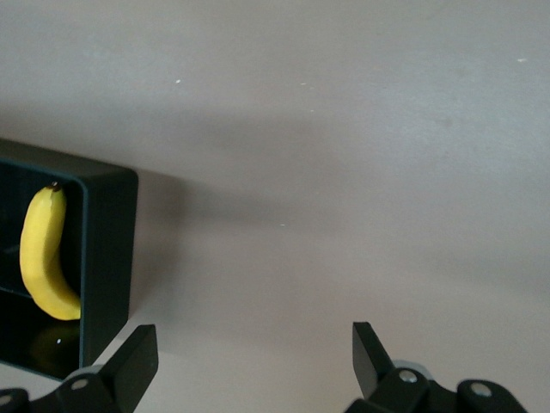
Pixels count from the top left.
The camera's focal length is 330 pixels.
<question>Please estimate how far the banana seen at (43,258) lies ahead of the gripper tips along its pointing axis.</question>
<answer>24.5 cm</answer>
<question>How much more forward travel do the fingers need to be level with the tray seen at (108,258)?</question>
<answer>20.2 cm</answer>
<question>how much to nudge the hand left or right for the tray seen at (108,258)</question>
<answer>Left by 17.3 cm</answer>
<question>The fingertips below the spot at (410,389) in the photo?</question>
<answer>No</answer>
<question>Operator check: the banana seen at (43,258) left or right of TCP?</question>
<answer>Left</answer>
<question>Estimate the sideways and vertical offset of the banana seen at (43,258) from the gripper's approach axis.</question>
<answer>Left by 27.6 cm, down by 3.1 cm</answer>
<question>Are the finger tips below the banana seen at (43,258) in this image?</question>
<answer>Yes</answer>
